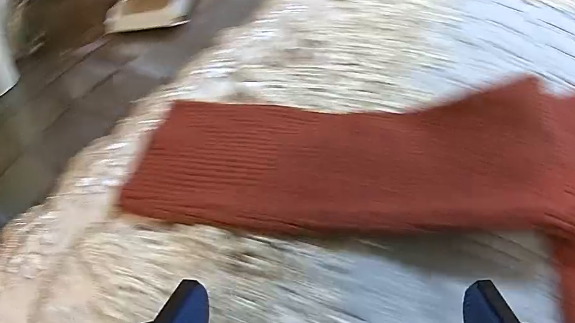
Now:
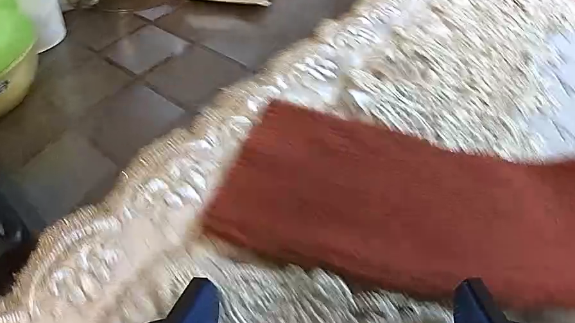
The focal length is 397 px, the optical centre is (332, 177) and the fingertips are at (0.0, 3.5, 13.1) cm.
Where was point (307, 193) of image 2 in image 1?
[200, 167]
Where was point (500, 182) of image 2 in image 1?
[376, 133]
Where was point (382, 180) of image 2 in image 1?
[261, 148]
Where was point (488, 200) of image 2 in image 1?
[362, 149]
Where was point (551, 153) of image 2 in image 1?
[435, 102]
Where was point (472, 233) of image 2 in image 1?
[347, 178]
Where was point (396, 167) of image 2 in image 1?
[274, 136]
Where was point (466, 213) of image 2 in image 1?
[338, 162]
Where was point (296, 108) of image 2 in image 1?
[193, 104]
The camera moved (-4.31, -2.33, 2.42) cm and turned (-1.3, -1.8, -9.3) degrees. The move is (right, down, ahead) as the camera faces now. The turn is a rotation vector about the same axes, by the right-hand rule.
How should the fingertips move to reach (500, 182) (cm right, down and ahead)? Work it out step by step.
Same point in image 1: (376, 133)
Lens distortion: too large to triangulate
Depth: about 16.1 cm
Right of the camera: about 7.3 cm
Down from the camera: about 0.2 cm
Offset = (right, down, depth) - fingertips = (7.3, 0.2, 16.1) - (0.0, 3.5, 13.1) = (7.3, -3.3, 3.0) cm
Would closing now pinch that exact spot? no
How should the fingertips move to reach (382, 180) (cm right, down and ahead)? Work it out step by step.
Same point in image 1: (261, 148)
Lens distortion: small
With the camera's turn undone = (261, 148) rotated by (1.3, 1.8, 9.3) degrees = (280, 129)
Parallax in x = 280 - 382 = -102 px
Pixels from centre = 280 - 332 = -52 px
Depth = (focal length * move right - pixels from centre * move ahead) / parallax = (397 * (-4.31) - (-52) * 2.42) / (-102) = (-1711.07 - (-125.84)) / (-102) = -1585.23 / (-102) = 15.5 cm
Right of the camera = (x - centre x) * depth / focal length = (382 - 332) * 15.5 / 397 = 2.0 cm
Down from the camera = (y - centre y) * depth / focal length = (180 - 177) * 15.5 / 397 = 0.1 cm
Offset = (right, down, depth) - fingertips = (2.0, 0.1, 15.5) - (0.0, 3.5, 13.1) = (2.0, -3.4, 2.4) cm
Would closing now pinch that exact spot? no
